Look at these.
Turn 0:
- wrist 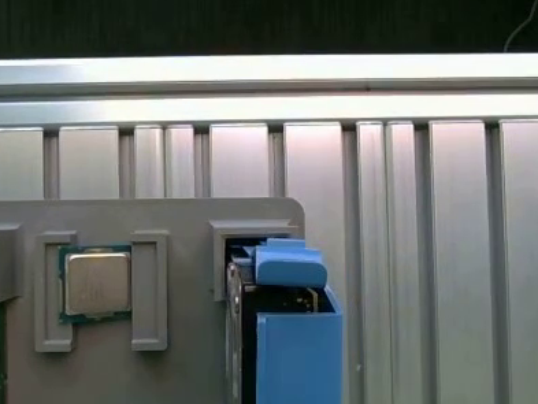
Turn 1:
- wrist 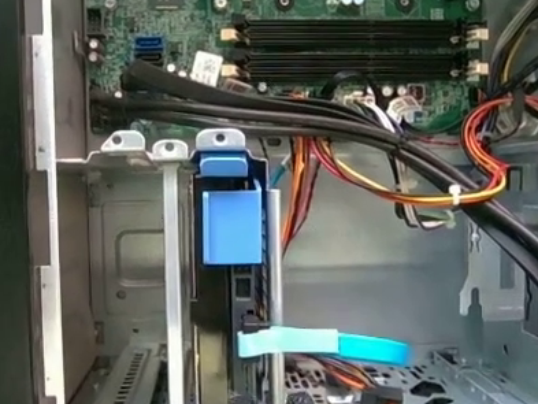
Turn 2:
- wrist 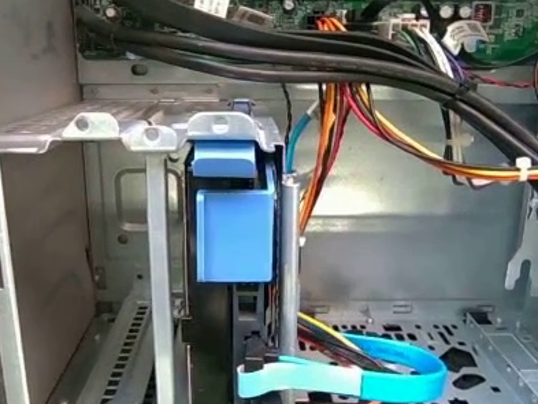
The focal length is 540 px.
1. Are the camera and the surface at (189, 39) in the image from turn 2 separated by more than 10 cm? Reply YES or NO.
YES
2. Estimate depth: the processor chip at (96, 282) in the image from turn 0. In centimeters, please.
26.1 cm.
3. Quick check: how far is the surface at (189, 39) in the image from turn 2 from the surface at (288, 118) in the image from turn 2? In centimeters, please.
9.7 cm
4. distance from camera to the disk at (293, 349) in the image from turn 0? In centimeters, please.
Roughly 13.0 cm.
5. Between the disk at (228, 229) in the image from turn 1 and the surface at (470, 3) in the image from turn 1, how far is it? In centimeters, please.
Roughly 24.3 cm.
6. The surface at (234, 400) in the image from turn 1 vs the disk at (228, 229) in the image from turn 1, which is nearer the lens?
The surface at (234, 400) in the image from turn 1, I think.
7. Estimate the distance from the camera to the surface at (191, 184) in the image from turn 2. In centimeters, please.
Close to 14.8 cm.
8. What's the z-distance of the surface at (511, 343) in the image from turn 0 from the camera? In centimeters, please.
That's 29.9 cm.
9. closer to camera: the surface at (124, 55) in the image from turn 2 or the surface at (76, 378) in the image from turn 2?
the surface at (76, 378) in the image from turn 2
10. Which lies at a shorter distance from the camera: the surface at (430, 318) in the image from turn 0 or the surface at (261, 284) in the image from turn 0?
Pretty sure it's the surface at (261, 284) in the image from turn 0.
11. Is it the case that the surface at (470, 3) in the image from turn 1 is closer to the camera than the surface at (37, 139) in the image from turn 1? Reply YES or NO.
NO
